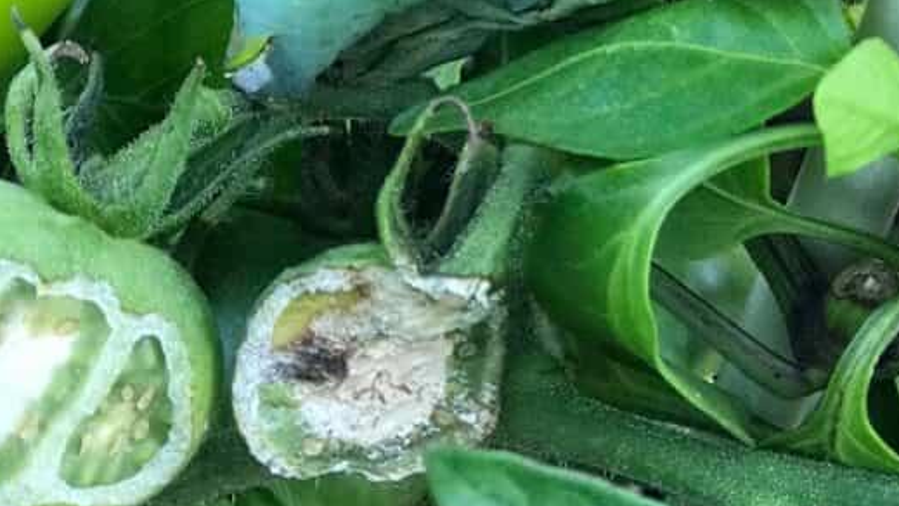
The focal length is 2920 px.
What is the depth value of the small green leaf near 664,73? Approximately 0.258 m
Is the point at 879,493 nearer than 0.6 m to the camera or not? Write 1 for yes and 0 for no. 1
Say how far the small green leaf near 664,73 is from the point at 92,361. Approximately 0.056 m
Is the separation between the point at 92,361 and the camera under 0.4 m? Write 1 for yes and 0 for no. 1
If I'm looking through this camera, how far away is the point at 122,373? Approximately 0.250 m
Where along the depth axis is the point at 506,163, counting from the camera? Approximately 0.263 m
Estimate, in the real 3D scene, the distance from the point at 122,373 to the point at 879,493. Approximately 0.071 m
